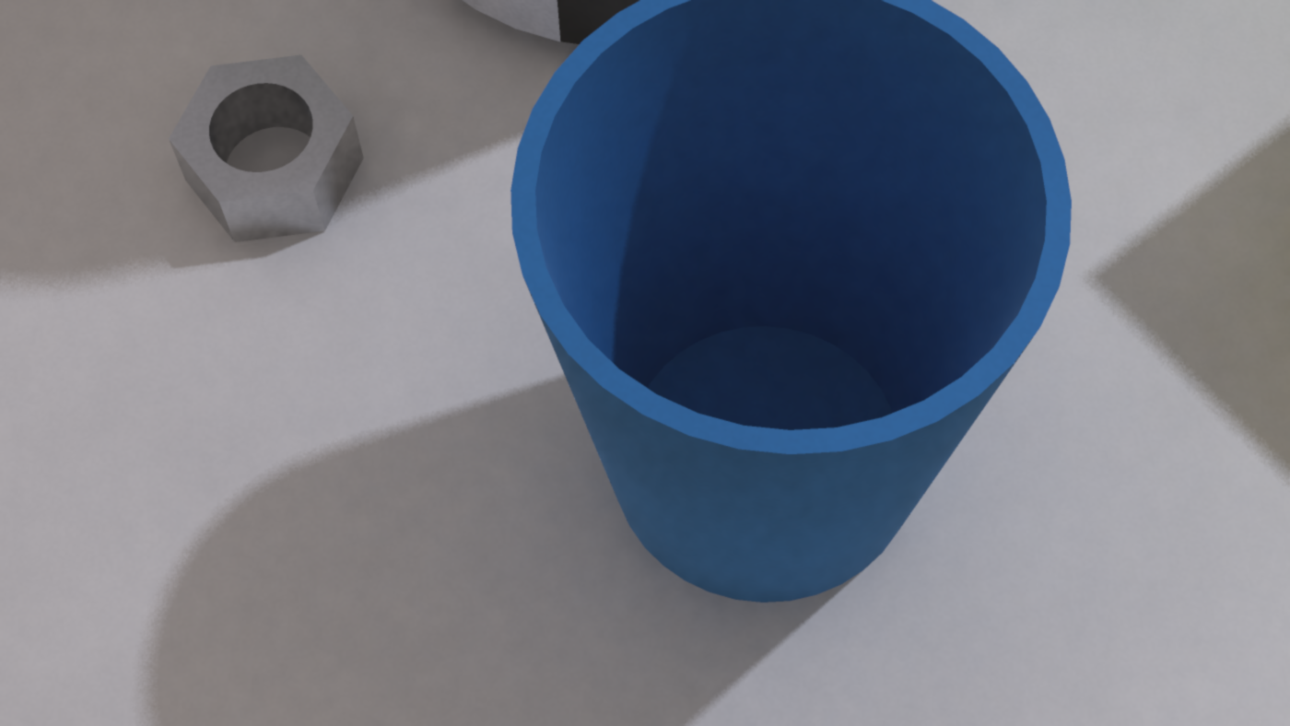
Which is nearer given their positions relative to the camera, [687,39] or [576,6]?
[687,39]

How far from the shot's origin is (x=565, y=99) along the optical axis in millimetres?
267

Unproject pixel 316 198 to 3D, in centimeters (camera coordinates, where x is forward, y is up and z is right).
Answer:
(34.4, 2.6, -5.2)

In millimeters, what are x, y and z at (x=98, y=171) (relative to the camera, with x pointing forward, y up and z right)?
(358, 32, -91)

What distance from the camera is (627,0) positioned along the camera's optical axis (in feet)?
1.142

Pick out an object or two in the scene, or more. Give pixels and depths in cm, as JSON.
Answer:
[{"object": "cup", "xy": [785, 268], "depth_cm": 32.7}]

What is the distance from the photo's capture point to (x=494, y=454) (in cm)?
33.6

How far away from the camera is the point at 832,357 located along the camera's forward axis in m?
0.338

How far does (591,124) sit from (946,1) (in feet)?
0.378

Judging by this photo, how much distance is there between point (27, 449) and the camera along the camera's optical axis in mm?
337

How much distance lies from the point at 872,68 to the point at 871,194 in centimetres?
2.6

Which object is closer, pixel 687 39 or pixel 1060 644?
pixel 687 39

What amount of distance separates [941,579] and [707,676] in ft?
0.127

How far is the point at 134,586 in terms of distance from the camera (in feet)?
1.074

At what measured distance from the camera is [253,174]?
34.2 centimetres

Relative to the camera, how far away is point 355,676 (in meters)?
0.321

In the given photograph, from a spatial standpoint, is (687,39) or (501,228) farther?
(501,228)

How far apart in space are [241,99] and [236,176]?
0.054 feet
